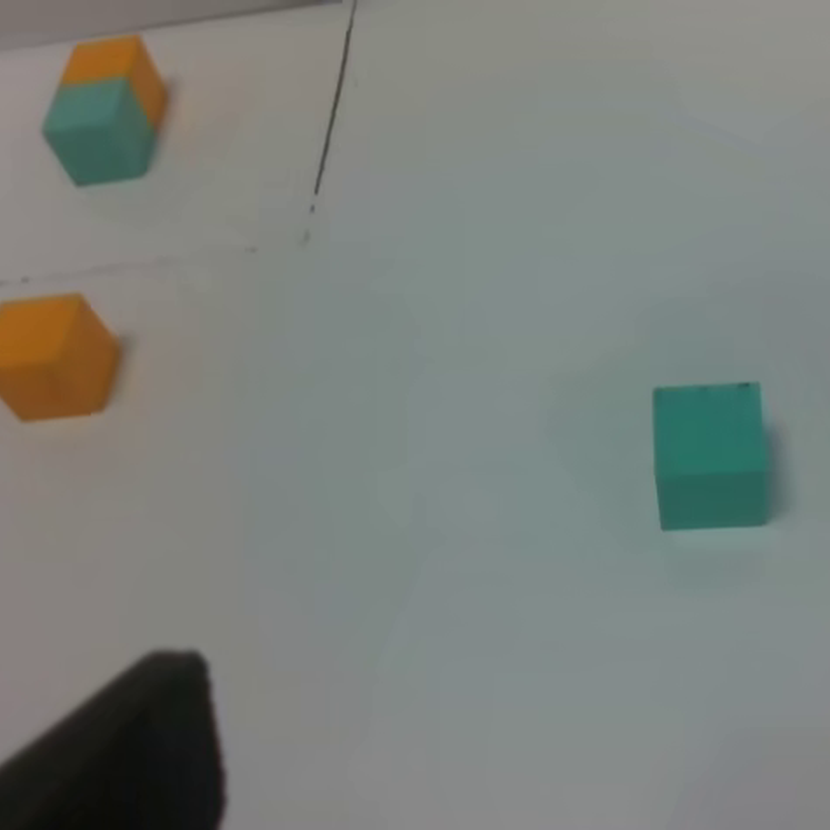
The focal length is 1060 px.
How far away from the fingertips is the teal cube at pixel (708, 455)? 26.9 cm.
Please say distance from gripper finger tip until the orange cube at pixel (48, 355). 40.5 cm.
